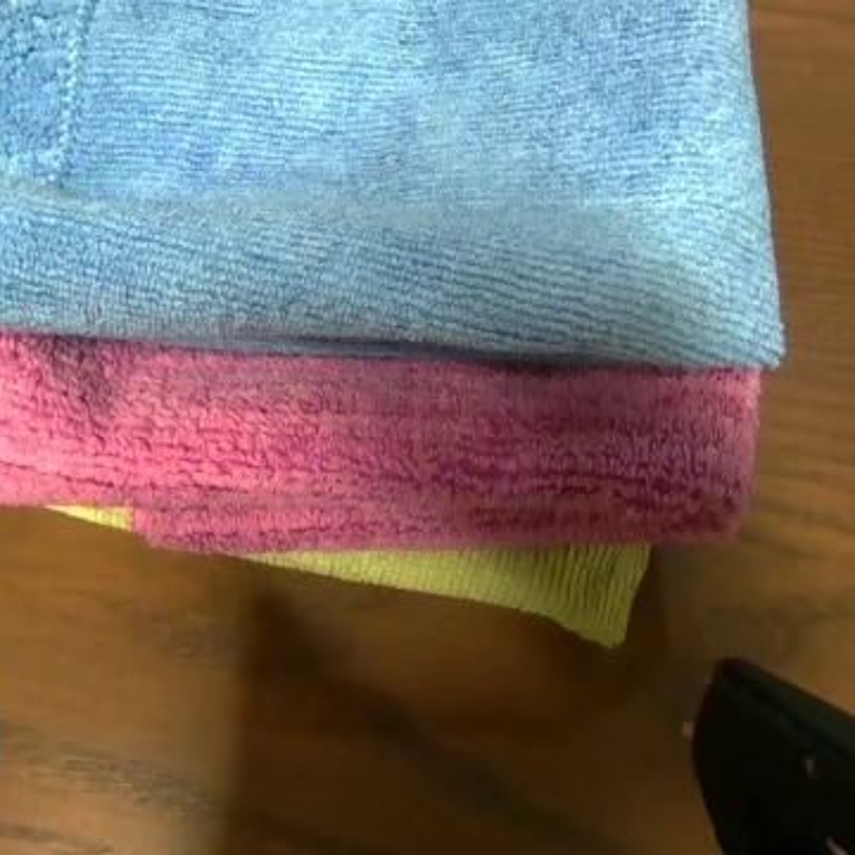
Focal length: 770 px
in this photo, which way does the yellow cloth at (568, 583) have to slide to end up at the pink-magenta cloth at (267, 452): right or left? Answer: left
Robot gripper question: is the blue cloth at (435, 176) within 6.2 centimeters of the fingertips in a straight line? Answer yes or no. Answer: No
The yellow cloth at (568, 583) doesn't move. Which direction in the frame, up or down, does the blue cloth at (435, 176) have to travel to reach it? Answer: down
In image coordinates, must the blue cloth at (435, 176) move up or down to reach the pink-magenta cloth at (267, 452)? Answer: down
